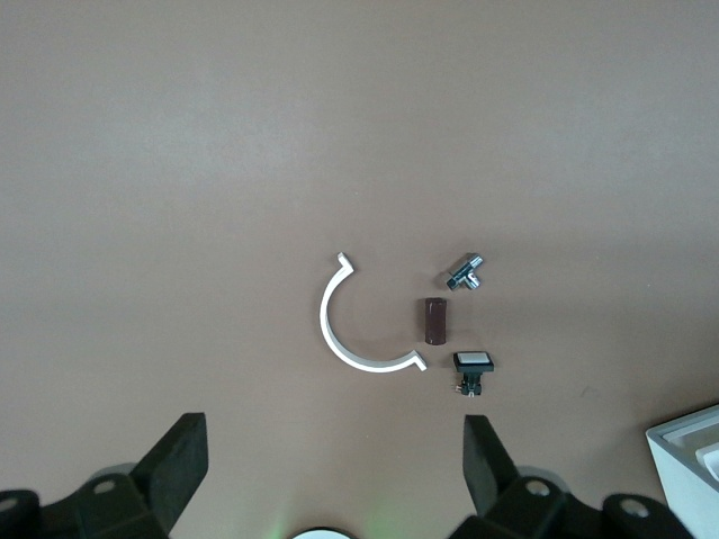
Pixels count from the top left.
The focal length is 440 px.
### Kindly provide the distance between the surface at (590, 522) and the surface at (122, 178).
63.9 cm

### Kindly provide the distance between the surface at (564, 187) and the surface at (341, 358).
38.1 cm

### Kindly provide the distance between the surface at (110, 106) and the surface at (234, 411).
45.4 cm

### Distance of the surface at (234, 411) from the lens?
64.9 cm

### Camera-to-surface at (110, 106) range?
56.7 cm

